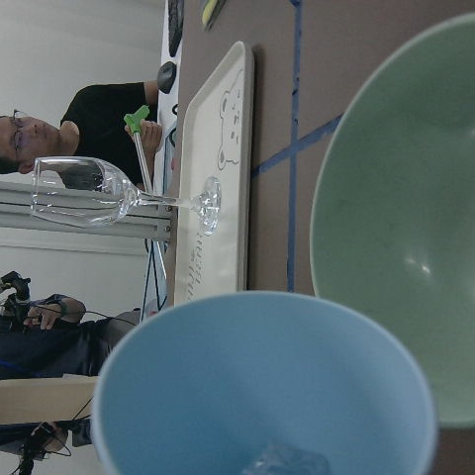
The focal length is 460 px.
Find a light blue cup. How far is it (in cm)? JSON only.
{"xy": [224, 376], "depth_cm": 17.5}
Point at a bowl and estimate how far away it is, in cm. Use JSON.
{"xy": [424, 218], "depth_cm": 20.5}
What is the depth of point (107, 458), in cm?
12.5
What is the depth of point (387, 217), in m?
0.215
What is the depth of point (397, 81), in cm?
18.3
